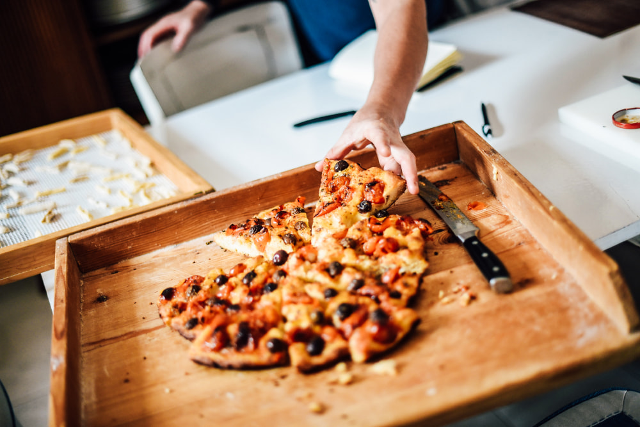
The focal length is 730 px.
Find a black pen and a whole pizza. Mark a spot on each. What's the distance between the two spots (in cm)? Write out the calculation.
Black pen: pixel (324, 118), depth ≈ 155.6 cm
Whole pizza: pixel (308, 280), depth ≈ 103.5 cm
Gap in the image plane ≈ 29.8 cm
Depth gap = 155.6 - 103.5 = 52.1 cm
Distance = √(gap in the image plane² + depth gap²) = √(29.8² + 52.1²) = 60.0 cm
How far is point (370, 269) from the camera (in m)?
1.037
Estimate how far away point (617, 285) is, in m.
0.896
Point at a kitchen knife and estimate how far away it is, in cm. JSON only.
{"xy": [467, 236], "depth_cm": 106.8}
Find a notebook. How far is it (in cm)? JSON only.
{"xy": [363, 60], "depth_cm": 170.8}
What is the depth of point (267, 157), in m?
1.485
